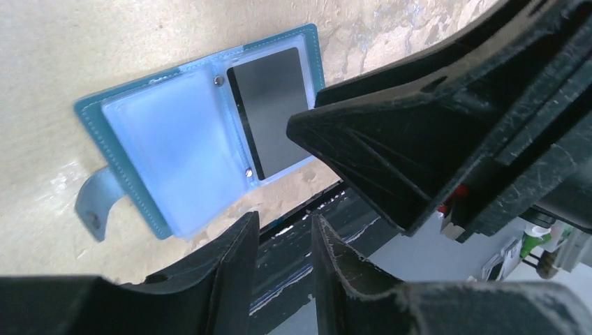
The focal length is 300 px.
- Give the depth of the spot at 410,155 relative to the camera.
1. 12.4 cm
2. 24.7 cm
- 1
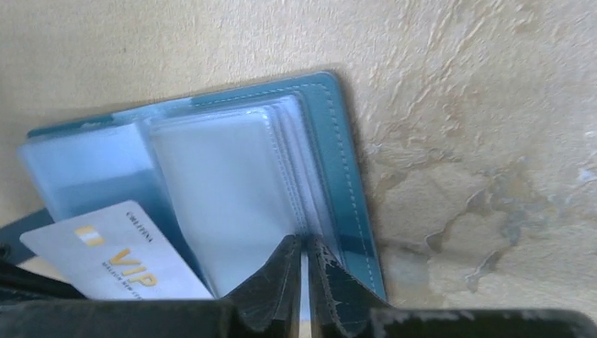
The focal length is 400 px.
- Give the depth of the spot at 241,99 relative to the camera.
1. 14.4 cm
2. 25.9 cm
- 1
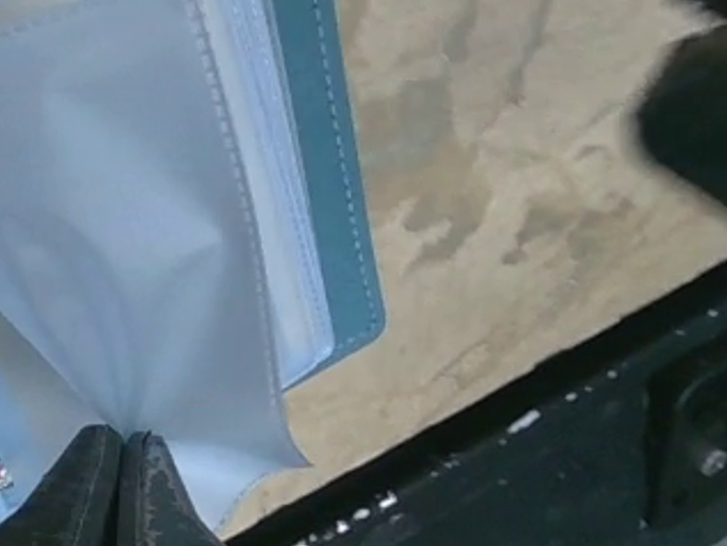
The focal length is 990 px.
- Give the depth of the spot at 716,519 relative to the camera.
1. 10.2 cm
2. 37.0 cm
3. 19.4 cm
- 2
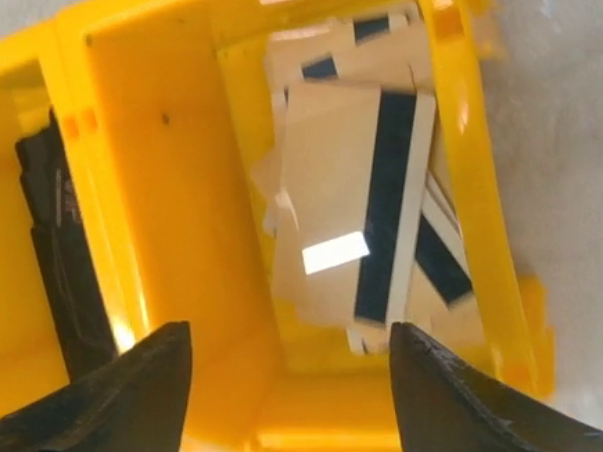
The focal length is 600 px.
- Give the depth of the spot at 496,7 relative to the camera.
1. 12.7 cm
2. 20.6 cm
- 2
